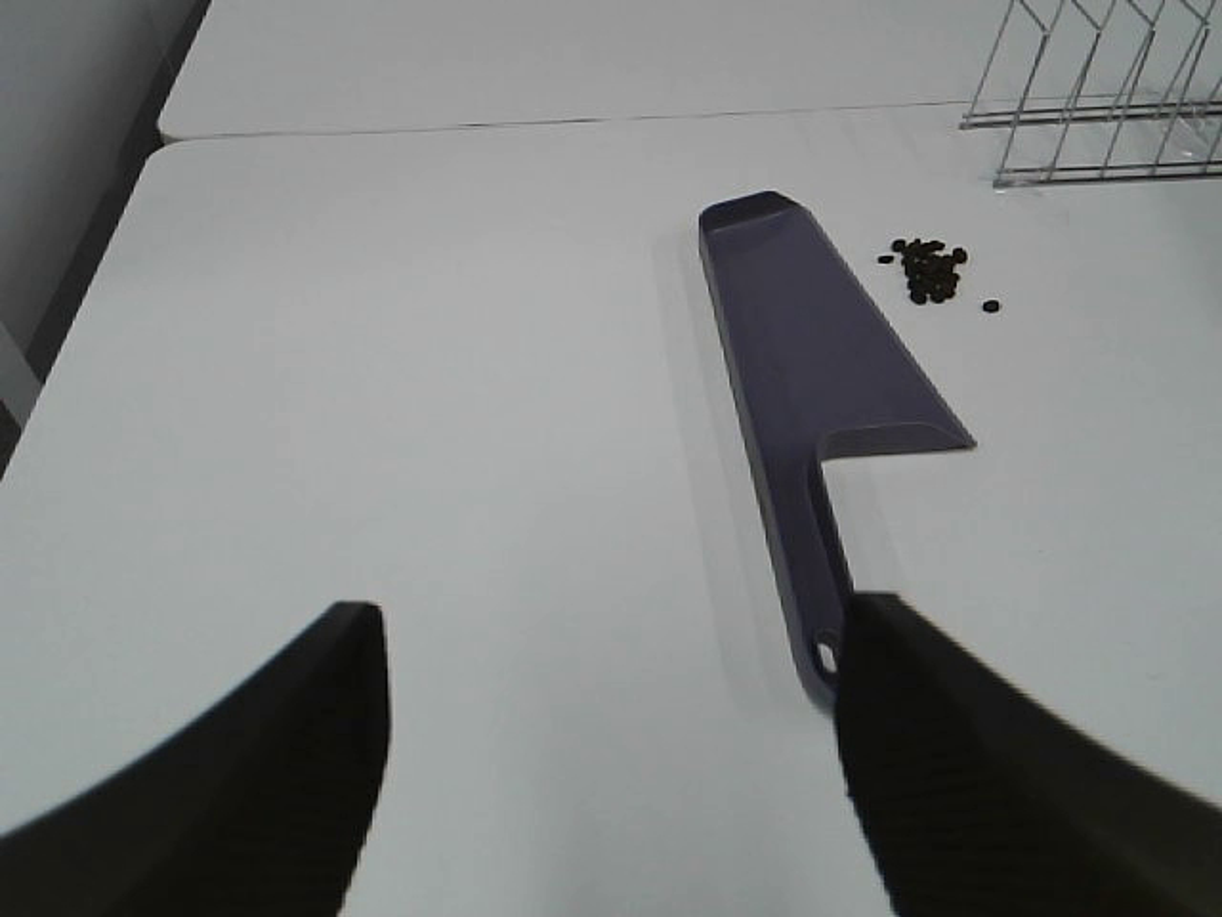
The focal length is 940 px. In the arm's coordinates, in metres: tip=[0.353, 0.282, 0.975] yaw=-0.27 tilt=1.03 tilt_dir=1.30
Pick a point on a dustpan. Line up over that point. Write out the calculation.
Dustpan: at (820, 383)
Going straight down, the gripper lands: below the picture
Offset right in the picture ≈ 0.121 m
Offset up in the picture ≈ 0.280 m
Picture right, in the arm's axes = (cos(yaw), sin(yaw)) = (cos(-0.27), sin(-0.27)) = (0.964, -0.267)
Picture up, in the arm's axes = (-sin(yaw), cos(yaw)) = (0.267, 0.964)
Move = offset right × picture right + offset up × picture up = 0.121 × (0.964, -0.267) + 0.280 × (0.267, 0.964) = (0.191, 0.238) m
Goal = tip + move = (0.353, 0.282) + (0.191, 0.238) = (0.544, 0.520) m
Distance to move = √(0.191² + 0.238²) = 0.305 m
Lined up before the move (within 0.02 m)? 0.305 ≥ 0.02, so no
